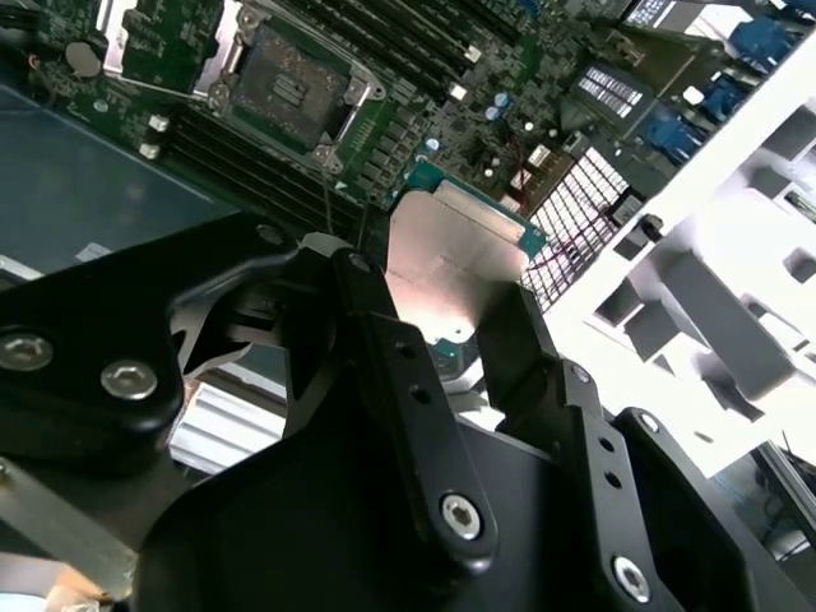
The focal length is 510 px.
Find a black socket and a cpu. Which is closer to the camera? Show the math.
Black socket: pixel (295, 83), depth ~ 30.6 cm
Cpu: pixel (459, 255), depth ~ 14.4 cm
Compare the depths: 14.4 < 30.6
Closer: cpu
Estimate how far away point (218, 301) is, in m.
0.10
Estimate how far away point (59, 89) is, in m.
0.32
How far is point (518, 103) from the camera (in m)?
0.31
